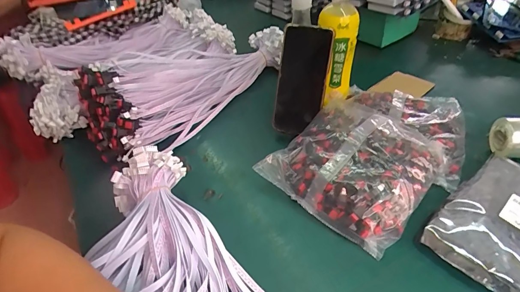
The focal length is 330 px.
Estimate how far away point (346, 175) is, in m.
0.443
